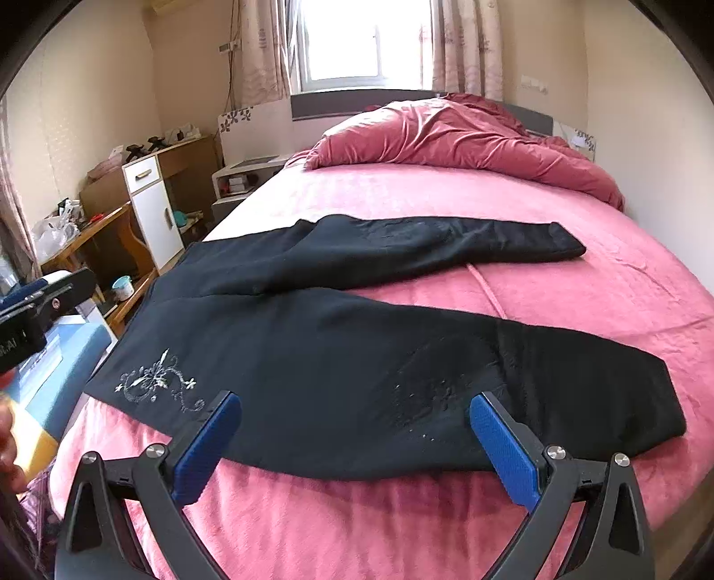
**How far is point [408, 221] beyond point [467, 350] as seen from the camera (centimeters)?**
roughly 22.2 cm

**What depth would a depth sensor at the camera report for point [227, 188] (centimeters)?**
roughly 158.3 cm

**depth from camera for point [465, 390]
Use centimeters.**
roughly 22.5 cm

